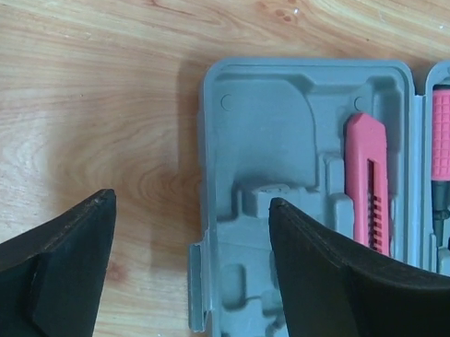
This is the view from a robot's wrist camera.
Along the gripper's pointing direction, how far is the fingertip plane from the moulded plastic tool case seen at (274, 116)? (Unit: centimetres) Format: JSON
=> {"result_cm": 6.4}
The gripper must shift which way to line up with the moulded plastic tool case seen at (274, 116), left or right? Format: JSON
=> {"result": "right"}
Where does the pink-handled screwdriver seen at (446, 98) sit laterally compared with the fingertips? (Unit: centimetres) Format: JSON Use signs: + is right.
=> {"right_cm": 14.4}
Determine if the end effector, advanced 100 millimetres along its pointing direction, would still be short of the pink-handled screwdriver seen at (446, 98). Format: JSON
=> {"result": false}
